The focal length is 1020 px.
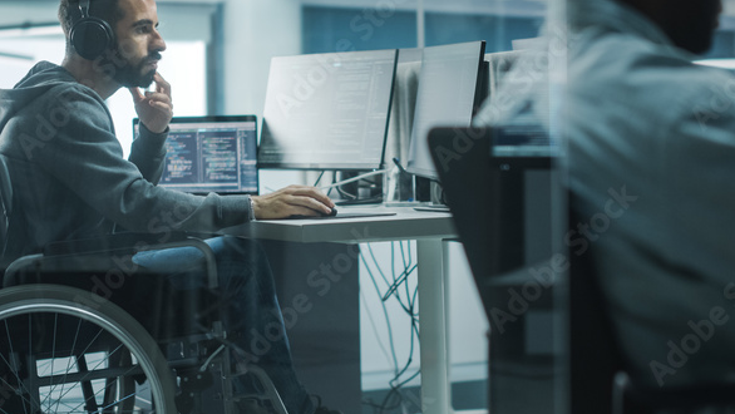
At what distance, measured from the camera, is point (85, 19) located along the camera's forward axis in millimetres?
2430

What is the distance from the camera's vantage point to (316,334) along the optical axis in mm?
3057

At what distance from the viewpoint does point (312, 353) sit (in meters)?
3.05

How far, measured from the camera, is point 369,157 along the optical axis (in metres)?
2.62

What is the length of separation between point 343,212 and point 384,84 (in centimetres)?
37

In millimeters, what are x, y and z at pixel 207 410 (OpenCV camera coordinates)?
(-445, 569, 2876)

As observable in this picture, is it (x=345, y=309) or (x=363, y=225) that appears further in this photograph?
(x=345, y=309)

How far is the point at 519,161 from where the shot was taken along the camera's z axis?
3.68 feet

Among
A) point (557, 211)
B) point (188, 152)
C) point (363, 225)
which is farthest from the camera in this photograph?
point (188, 152)

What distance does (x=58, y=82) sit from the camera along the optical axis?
7.43 feet

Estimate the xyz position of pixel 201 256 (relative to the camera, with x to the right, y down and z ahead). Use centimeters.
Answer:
(-36, 11, 227)

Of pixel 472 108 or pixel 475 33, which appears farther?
pixel 475 33

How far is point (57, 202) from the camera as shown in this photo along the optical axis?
7.42 ft

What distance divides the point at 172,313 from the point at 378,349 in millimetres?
1335

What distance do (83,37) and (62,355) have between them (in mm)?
740

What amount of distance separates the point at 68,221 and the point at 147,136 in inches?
18.6

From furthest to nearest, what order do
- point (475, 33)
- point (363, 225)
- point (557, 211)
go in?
point (475, 33) > point (363, 225) > point (557, 211)

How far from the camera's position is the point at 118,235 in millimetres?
2226

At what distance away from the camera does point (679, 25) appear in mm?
989

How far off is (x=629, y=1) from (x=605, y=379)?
14.3 inches

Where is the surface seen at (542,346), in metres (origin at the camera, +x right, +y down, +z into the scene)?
(0.19, 0.15, 1.11)

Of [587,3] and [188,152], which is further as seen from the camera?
[188,152]

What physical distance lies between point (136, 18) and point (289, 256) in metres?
0.86
